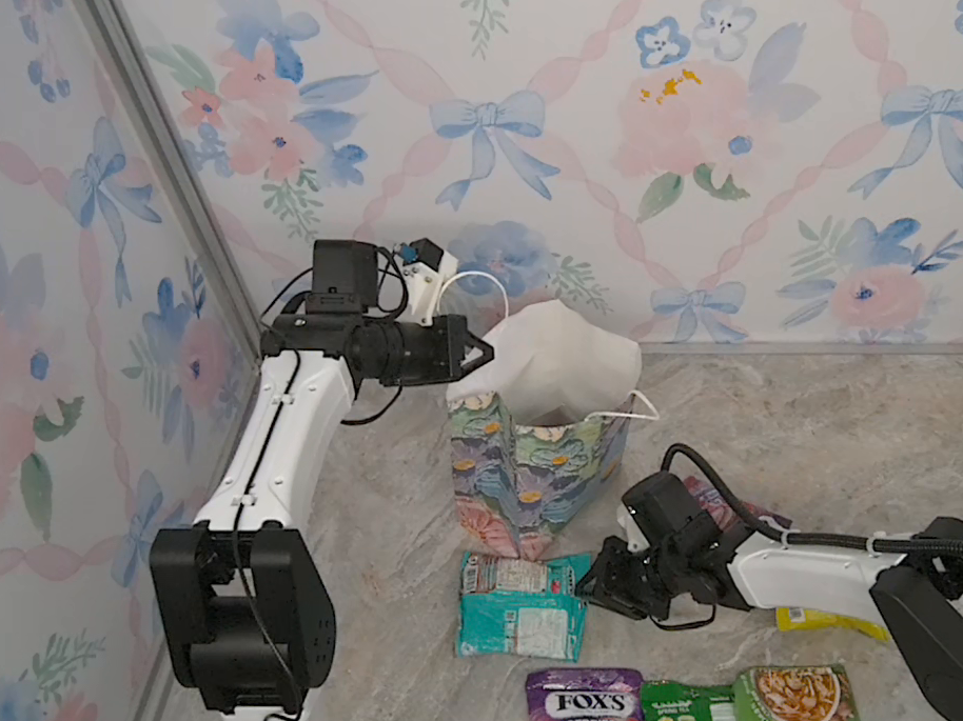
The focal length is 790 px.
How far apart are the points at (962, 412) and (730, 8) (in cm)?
65.6
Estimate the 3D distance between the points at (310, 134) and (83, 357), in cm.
38.2
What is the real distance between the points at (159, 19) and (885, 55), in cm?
82.9
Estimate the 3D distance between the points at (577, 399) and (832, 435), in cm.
38.3
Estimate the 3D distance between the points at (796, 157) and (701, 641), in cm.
62.6
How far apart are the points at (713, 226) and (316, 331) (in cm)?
63.9
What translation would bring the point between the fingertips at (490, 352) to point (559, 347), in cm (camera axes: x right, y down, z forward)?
7.7, -0.8, 3.2
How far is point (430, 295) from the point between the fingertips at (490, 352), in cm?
10.9
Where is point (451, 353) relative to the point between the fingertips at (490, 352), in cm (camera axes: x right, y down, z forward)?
-2.5, 1.2, -10.8
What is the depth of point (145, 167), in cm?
97.0
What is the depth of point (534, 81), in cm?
94.9
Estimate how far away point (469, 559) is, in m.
0.963
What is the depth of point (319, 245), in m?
0.700
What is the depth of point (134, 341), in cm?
94.6
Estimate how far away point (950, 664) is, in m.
0.519
